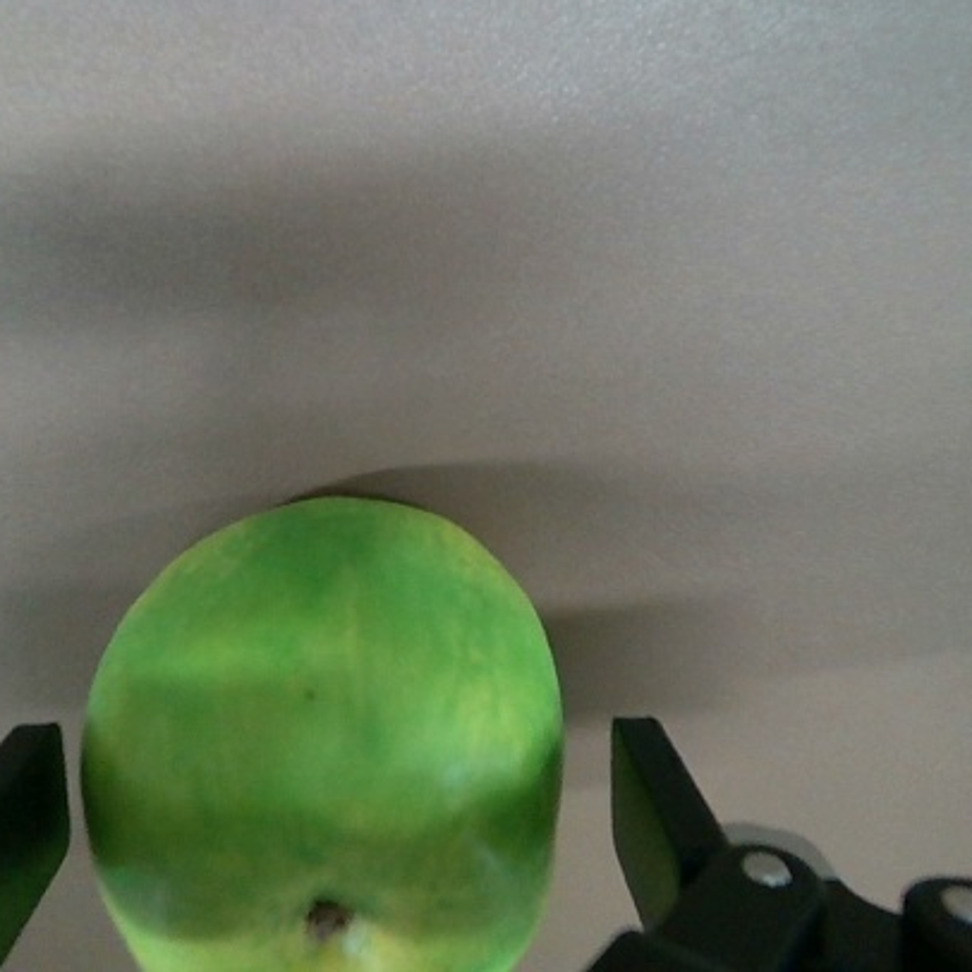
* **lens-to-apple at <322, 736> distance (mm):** 124
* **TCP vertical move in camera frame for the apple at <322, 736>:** up
